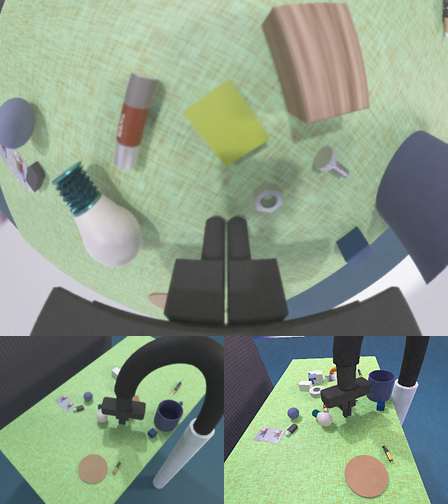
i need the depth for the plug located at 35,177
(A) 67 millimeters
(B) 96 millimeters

B

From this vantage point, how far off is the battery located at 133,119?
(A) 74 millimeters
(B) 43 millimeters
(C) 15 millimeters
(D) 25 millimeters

A

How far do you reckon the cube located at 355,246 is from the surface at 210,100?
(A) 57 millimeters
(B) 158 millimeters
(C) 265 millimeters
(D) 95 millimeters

B

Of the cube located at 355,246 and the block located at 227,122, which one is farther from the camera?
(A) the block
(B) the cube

B

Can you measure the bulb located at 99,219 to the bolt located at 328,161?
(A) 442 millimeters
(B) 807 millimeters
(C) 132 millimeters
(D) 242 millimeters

C

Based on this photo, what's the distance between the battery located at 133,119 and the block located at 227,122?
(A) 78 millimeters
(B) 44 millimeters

B

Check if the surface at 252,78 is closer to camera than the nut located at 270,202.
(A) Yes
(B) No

A

